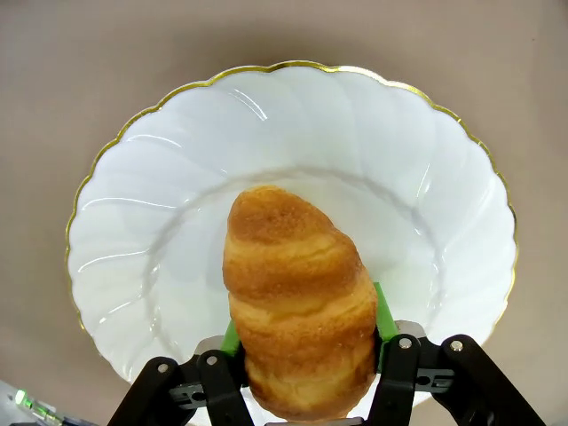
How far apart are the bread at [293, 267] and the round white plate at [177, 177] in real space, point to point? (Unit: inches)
2.1 inches

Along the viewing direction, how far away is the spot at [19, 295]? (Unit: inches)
6.0 inches

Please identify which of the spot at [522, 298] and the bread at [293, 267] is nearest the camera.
the bread at [293, 267]

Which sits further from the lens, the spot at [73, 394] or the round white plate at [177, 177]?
the spot at [73, 394]

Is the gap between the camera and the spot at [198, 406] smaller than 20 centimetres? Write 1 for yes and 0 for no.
1

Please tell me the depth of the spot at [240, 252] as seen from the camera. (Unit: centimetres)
10.4 centimetres

